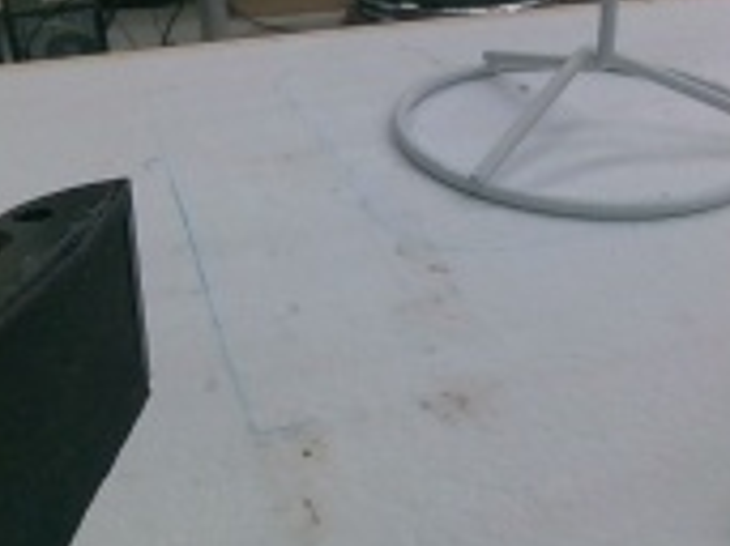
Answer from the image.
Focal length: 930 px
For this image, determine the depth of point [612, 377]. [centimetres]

About 21.0 centimetres.

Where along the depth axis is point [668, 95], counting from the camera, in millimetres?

About 356 millimetres from the camera.

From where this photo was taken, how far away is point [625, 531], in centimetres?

17.3 centimetres, roughly.

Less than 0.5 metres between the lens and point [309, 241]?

Yes.

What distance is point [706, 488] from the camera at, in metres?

0.181 metres, roughly.

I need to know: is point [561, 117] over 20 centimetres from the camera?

Yes.

